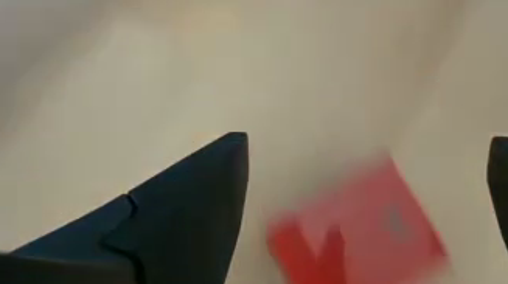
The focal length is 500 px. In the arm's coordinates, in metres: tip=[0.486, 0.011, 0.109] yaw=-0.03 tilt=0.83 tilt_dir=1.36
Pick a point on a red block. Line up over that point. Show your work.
Red block: pixel (354, 247)
Going straight down, the gripper lands at: (304, 220)
Offset right in the image ≈ 0.018 m
Offset up in the image ≈ -0.009 m
Image right, in the arm's axes = (cos(yaw), sin(yaw)) = (cos(-0.03), sin(-0.03)) = (1.000, -0.030)
Image up, in the arm's axes = (-sin(yaw), cos(yaw)) = (0.030, 1.000)
Move = offset right × image right + offset up × image up = 0.018 × (1.000, -0.030) + (-0.009) × (0.030, 1.000) = (0.018, -0.010) m
Target = tip + move = (0.486, 0.011) + (0.018, -0.010) = (0.504, 0.001) m
Length of the move = √(0.018² + (-0.010)²) = 0.021 m
Already lined up (within 0.02 m)? 0.021 ≥ 0.02, so no
